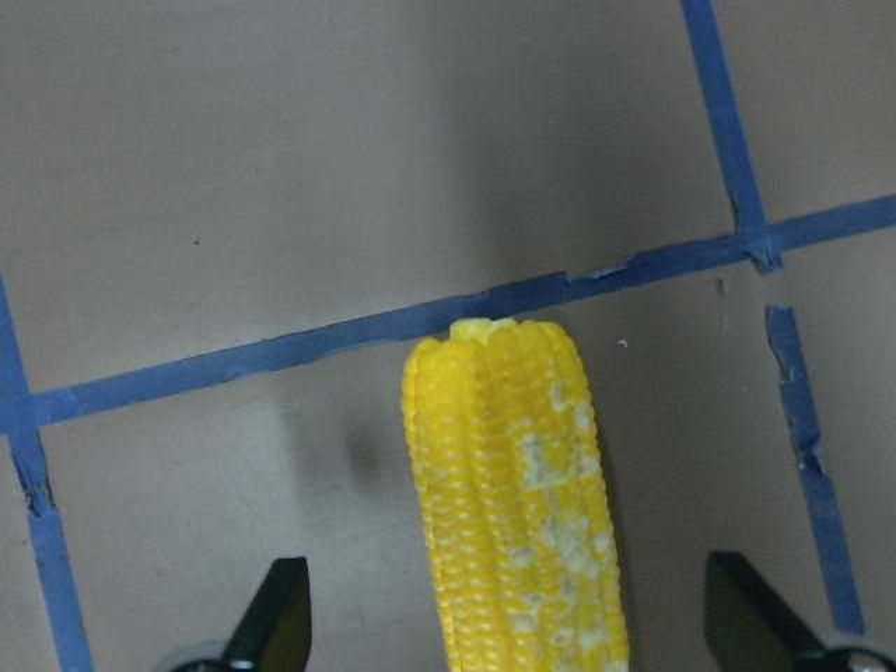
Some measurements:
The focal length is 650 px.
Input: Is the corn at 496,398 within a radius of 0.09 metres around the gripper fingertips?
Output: Yes
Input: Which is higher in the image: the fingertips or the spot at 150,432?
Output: The spot at 150,432
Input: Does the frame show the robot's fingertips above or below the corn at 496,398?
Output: Below
